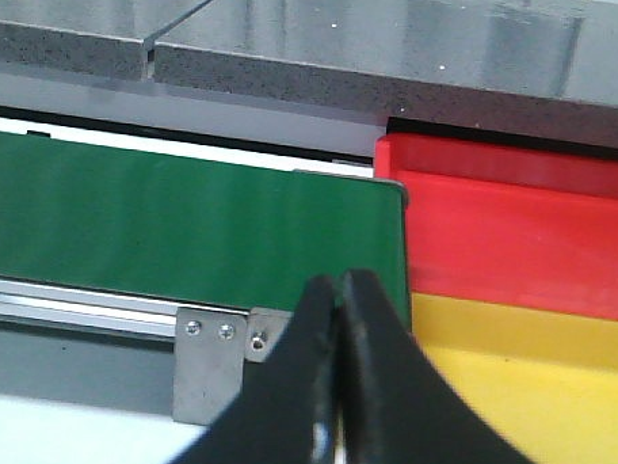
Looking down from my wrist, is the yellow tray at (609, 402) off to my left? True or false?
False

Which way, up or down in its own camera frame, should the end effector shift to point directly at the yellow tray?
Down

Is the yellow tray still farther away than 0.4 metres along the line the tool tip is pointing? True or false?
False

